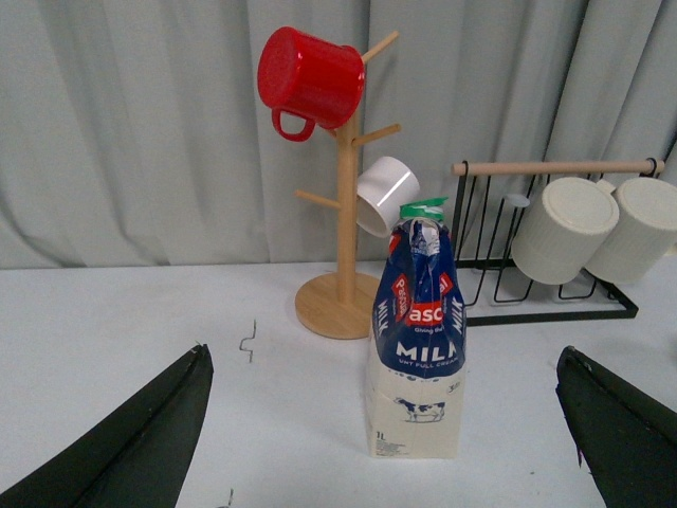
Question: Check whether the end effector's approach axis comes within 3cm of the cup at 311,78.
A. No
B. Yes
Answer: A

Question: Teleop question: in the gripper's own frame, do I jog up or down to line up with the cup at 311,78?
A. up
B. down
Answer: A

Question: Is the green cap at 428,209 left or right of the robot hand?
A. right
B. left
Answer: A

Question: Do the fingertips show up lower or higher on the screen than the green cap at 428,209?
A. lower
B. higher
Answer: A

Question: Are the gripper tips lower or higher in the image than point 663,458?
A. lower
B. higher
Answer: B

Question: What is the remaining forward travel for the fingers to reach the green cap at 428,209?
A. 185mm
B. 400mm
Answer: A

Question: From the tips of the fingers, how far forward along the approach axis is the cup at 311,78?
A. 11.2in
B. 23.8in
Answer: A

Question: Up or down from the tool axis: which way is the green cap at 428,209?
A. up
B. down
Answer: B

